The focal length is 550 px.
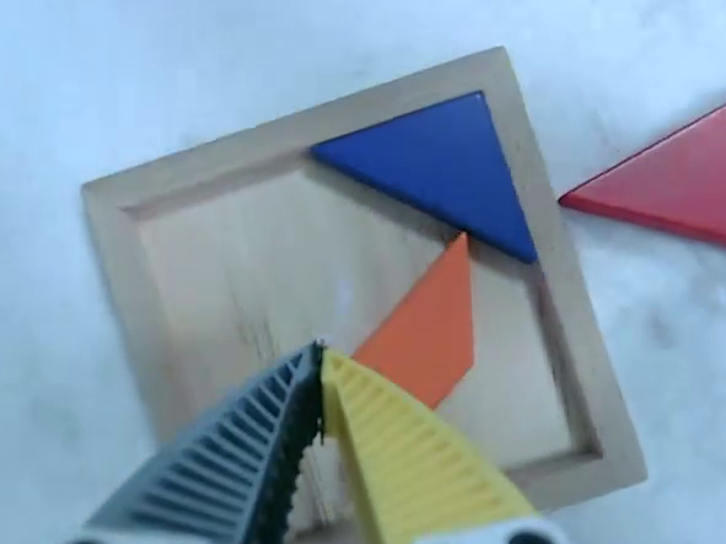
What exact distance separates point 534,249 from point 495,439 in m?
0.052

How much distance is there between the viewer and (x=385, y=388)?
0.108 meters

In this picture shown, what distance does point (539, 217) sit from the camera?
0.148 metres

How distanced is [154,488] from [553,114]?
5.32 inches

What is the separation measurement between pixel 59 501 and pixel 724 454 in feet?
0.609

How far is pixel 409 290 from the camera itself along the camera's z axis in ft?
0.507

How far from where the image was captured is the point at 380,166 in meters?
0.149

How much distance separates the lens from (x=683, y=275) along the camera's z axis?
0.155m

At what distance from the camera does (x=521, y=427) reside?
0.153 metres

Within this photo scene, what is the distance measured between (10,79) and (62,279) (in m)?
0.061

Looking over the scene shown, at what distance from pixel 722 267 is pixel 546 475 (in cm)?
7.5

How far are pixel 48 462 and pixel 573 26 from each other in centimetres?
19.3

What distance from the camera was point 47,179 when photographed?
160 mm

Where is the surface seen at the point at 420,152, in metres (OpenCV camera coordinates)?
(0.015, -0.032, 0.149)

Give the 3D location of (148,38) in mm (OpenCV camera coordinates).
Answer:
(-62, -68, 160)

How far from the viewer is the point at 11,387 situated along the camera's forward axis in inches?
6.25

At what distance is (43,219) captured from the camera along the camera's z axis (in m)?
0.160

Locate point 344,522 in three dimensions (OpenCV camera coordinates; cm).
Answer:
(-0.5, 6.9, 15.4)
